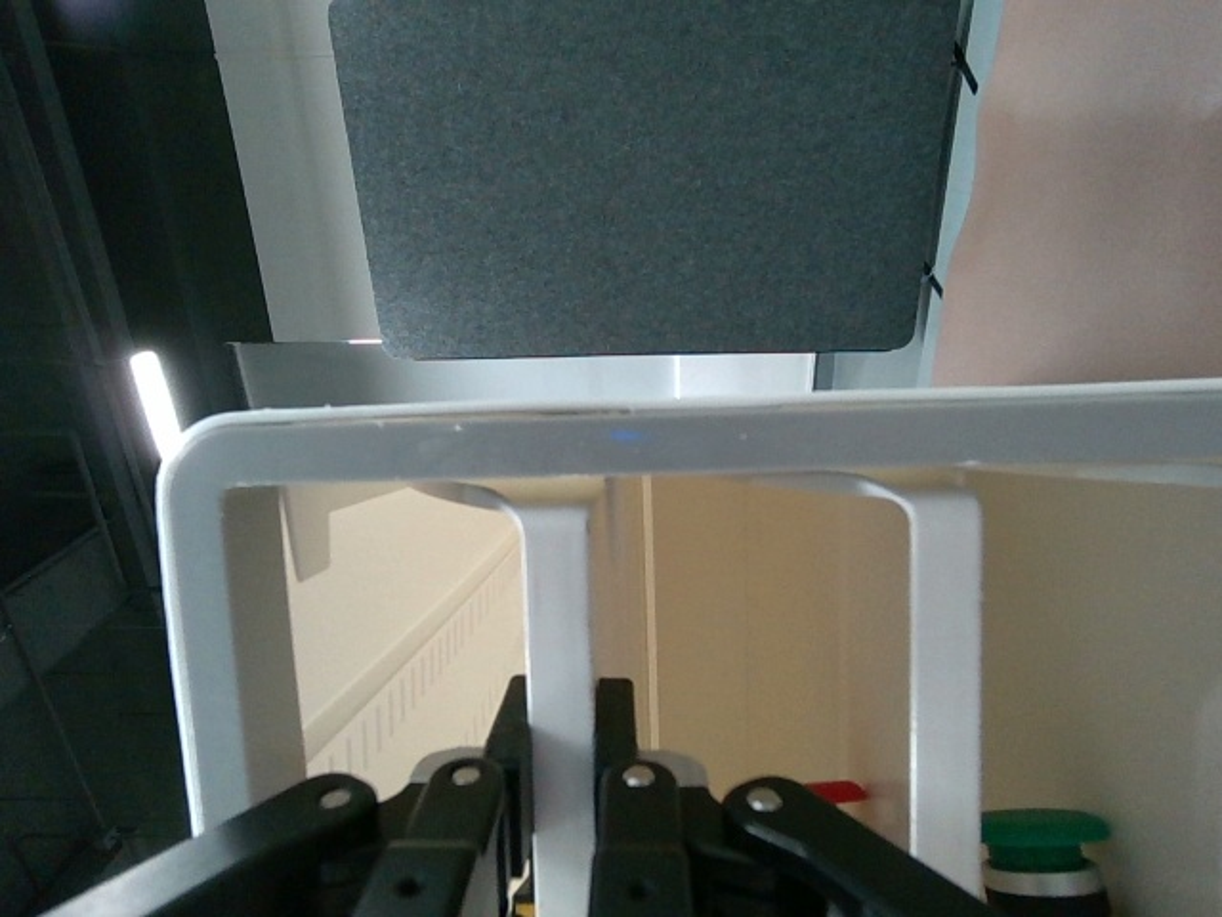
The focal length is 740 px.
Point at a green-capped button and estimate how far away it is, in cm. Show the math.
Pixel: (1028, 839)
Edge pixels: (1046, 809), (1046, 872)
Span in the image = 872 - 809 = 63 px
Real span ≈ 1.6 cm
Depth = focal length × real span / span in the image = 740 × 1.6 / 63 = 18.8 cm
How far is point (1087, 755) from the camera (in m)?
0.204
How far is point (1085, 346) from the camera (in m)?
0.362
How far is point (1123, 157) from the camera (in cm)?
33.2
